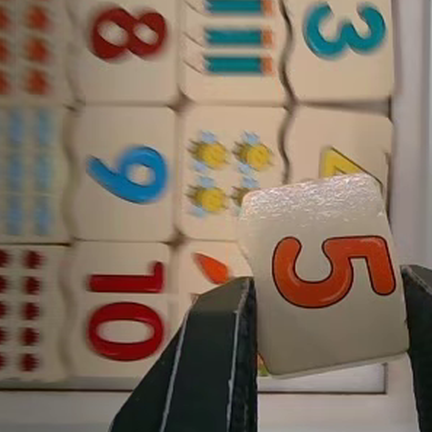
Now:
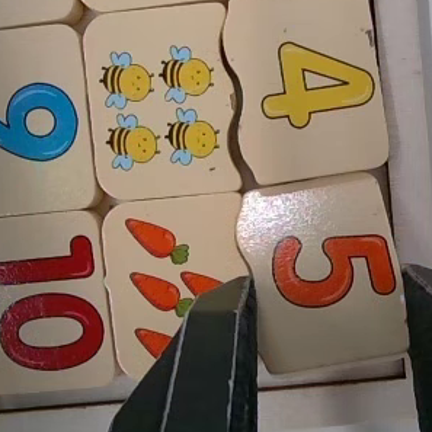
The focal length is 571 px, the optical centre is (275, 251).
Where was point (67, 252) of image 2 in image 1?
[145, 272]
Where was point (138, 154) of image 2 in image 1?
[210, 207]
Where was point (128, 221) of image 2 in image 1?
[195, 255]
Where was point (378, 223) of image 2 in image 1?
moved
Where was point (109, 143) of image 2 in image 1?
[189, 196]
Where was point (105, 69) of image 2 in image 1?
[193, 142]
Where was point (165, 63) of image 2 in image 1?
[238, 144]
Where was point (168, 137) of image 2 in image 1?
[232, 197]
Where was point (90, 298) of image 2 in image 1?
[158, 309]
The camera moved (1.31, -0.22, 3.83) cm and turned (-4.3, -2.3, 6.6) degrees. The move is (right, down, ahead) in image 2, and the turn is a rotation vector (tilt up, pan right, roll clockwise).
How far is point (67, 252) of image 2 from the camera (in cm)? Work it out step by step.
Match in image 1: (145, 272)
Lens distortion: small
Corrected for the turn = (145, 272) rotated by (4.3, 2.3, -6.6) degrees = (170, 243)
Parallax in x = 170 - 67 = 103 px
Pixels from centre = 170 - 275 = -105 px
Depth = (focal length * move right - pixels from centre * move ahead) / parallax = (571 * 1.31 - (-105) * 3.83) / 103 = (748.01 - (-402.15)) / 103 = 1150.16 / 103 = 11.2 cm
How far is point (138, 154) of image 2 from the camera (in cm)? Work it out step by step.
Match in image 1: (210, 207)
Lens distortion: small
Corrected for the turn = (210, 207) rotated by (4.3, 2.3, -6.6) degrees = (226, 170)
Parallax in x = 226 - 138 = 88 px
Pixels from centre = 226 - 275 = -49 px
Depth = (focal length * move right - pixels from centre * move ahead) / parallax = (571 * 1.31 - (-49) * 3.83) / 88 = (748.01 - (-187.67)) / 88 = 935.68 / 88 = 10.6 cm
